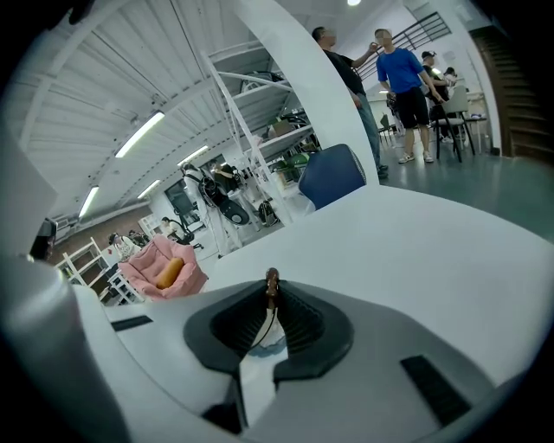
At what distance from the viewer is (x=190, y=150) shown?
3.779 m

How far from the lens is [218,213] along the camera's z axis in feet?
6.209

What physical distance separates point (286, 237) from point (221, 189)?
5.807 feet

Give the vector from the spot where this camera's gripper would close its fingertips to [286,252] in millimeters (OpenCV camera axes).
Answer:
(37, 28, 219)

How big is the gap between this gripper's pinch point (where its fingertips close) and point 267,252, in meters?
0.262

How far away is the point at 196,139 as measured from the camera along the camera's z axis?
3596 mm

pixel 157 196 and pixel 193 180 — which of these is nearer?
pixel 193 180

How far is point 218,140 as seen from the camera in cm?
412.8

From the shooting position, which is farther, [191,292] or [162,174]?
[162,174]

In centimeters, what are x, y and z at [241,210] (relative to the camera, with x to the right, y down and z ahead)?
(-51.6, -14.4, 196.4)

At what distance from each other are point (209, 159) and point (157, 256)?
13.671 feet

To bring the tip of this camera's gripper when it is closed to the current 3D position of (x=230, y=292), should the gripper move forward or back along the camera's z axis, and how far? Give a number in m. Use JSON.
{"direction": "back", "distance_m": 0.022}

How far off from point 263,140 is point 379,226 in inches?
47.98

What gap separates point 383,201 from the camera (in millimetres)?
297

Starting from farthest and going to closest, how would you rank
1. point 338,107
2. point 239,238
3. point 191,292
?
point 239,238 > point 191,292 > point 338,107

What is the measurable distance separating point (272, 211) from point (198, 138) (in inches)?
149.41

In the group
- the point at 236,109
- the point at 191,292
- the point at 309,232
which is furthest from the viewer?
the point at 191,292

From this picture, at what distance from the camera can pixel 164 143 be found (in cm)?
269.3

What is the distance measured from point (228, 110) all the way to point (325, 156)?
164.4 centimetres

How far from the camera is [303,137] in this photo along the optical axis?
113.7 centimetres

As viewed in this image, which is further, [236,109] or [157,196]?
[157,196]

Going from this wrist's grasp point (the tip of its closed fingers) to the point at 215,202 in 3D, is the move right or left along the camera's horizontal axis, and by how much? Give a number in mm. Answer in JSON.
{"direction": "left", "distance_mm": 837}

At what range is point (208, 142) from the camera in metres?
4.015

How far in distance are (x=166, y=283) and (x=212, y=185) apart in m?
1.339

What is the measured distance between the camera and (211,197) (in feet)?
5.673

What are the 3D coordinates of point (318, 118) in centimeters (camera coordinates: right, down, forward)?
(29.2, -69.0, 73.3)

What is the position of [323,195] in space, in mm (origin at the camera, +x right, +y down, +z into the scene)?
(315, -157, 818)
